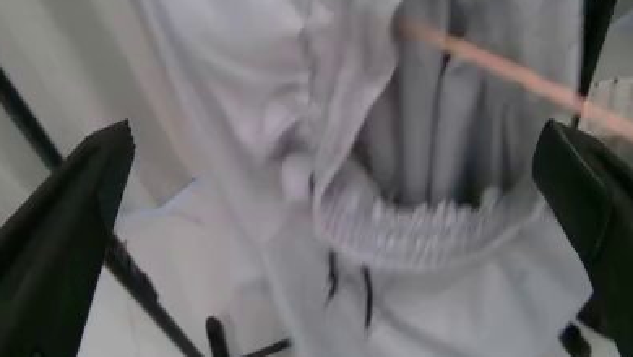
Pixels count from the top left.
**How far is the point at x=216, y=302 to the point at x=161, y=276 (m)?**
0.18

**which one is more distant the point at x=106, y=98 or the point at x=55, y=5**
point at x=106, y=98

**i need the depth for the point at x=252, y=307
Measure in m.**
1.32

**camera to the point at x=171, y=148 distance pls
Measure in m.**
1.46

